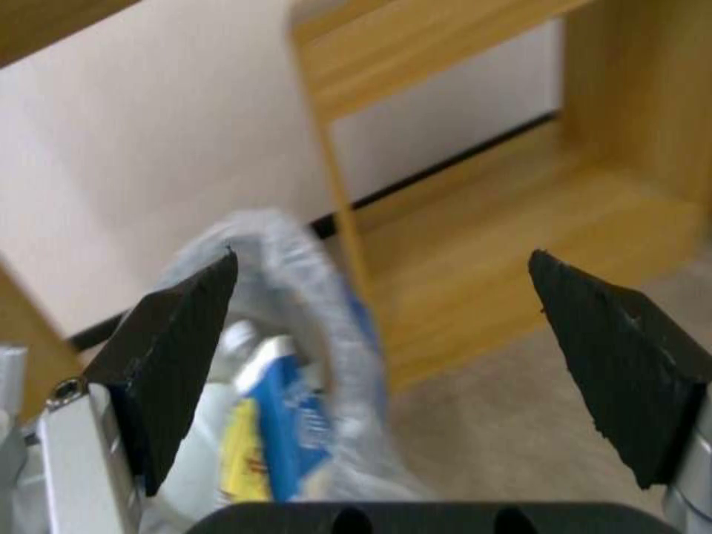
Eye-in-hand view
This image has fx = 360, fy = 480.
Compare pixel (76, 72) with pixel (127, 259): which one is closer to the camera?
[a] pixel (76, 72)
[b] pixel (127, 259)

a

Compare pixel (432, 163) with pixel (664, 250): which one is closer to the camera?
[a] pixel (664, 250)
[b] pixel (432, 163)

a

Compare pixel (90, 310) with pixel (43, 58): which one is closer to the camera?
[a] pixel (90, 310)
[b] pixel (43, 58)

b

